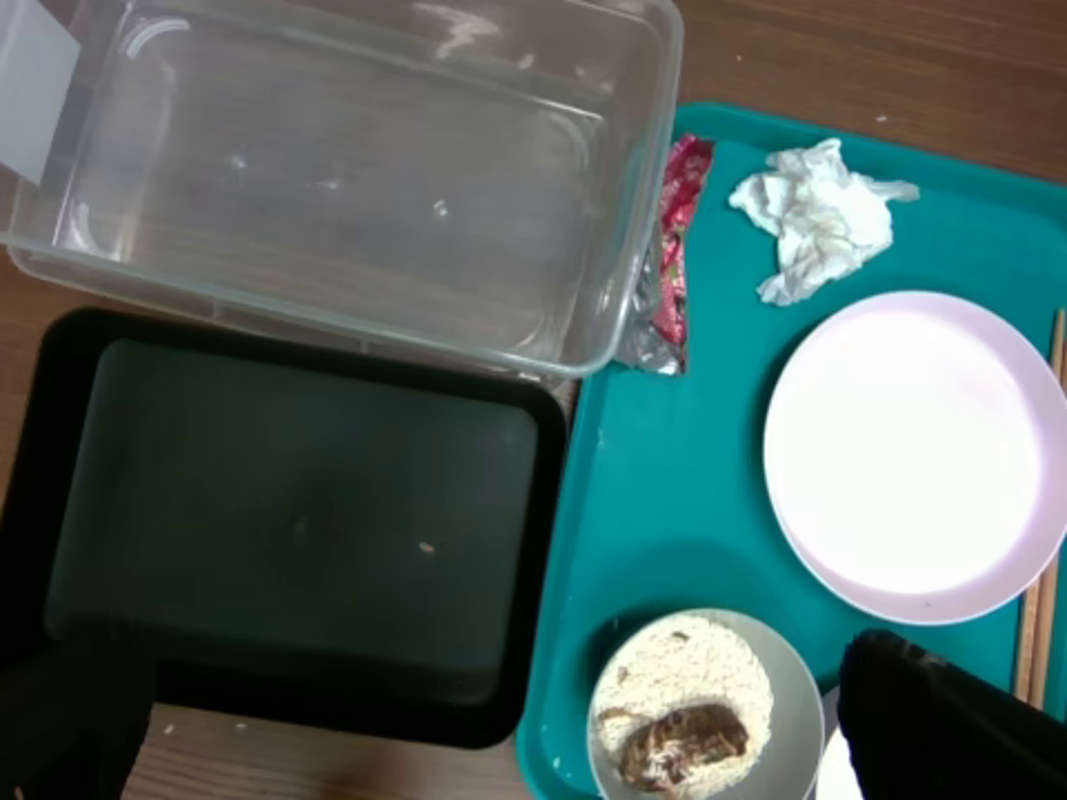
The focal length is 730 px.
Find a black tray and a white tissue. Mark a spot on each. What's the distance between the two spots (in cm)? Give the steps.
Black tray: at (283, 498), depth ≈ 39.7 cm
White tissue: at (816, 203), depth ≈ 40.3 cm
Gap across the image ≈ 33.9 cm
Depth gap = 40.3 − 39.7 = 0.6 cm
Straight-line distance = √(gap across the image² + depth gap²) = √(33.9² + 0.6²) = 33.9 cm
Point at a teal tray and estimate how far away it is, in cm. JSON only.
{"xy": [667, 541], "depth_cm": 41.1}
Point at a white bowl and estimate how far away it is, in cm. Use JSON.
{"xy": [781, 754], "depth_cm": 38.1}
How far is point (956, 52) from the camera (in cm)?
45.2
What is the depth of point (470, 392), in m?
0.406
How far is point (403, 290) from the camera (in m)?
0.411
